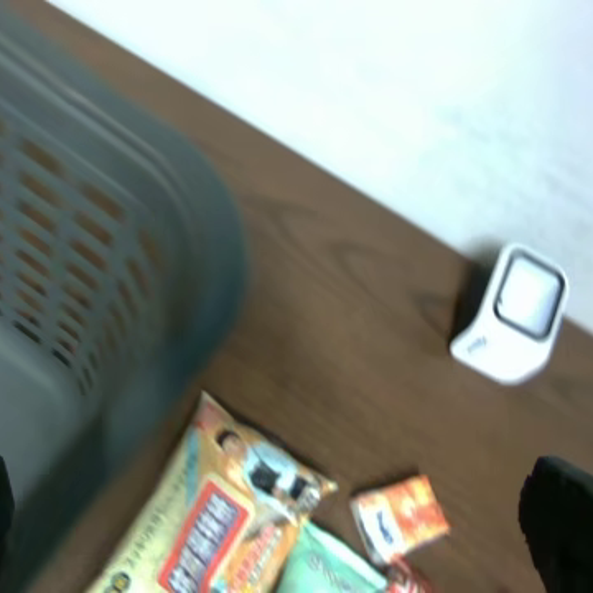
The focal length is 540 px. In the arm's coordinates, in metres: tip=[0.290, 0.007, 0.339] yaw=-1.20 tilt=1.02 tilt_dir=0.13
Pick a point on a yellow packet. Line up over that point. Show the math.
Yellow packet: at (211, 537)
Where the gripper would land: (88, 571)
Error right in the image ≈ 0.081 m
Error up in the image ≈ 0.022 m
Image right, in the arm's axes = (cos(yaw), sin(yaw)) = (cos(-1.20), sin(-1.20)) = (0.362, -0.932)
Image up, in the arm's axes = (-sin(yaw), cos(yaw)) = (0.932, 0.362)
Move = error right · image right + error up · image up = 0.081 · (0.362, -0.932) + 0.022 · (0.932, 0.362) = (0.050, -0.068) m
New position = tip + move = (0.290, 0.007) + (0.050, -0.068) = (0.340, -0.061) m
Distance to move = √(0.050² + (-0.068)²) = 0.084 m
Lined up to begin with (within 0.02 m)? 0.084 ≥ 0.02, so no
